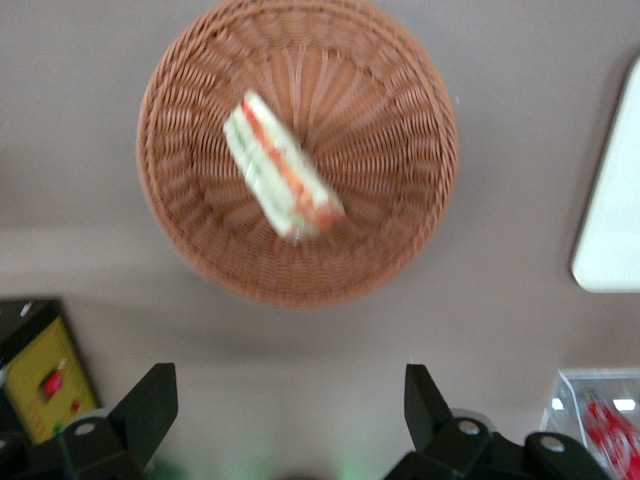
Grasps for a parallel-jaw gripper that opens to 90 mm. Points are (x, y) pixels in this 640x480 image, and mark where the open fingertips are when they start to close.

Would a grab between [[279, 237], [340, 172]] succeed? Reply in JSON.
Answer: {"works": true}

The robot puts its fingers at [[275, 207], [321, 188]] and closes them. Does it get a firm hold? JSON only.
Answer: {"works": false, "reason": "too_narrow"}

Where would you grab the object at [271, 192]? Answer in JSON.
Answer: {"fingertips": [[259, 232], [326, 148]]}

